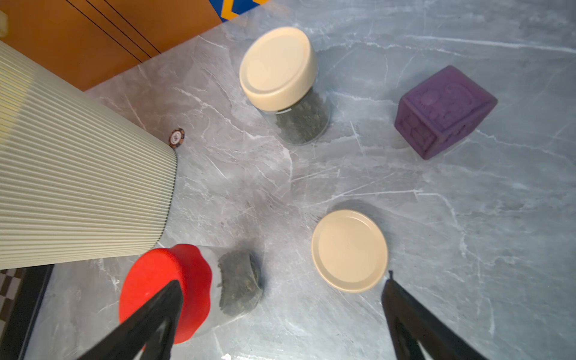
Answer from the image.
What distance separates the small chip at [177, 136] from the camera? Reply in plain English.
41 centimeters, roughly.

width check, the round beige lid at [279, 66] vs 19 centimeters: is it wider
No.

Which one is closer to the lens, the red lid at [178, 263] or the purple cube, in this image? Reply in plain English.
The red lid, by the look of it.

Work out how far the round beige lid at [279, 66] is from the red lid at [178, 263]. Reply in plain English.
Somewhere around 19 centimeters.

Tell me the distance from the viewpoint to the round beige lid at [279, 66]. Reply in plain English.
The round beige lid at [279, 66] sits about 20 centimeters away.

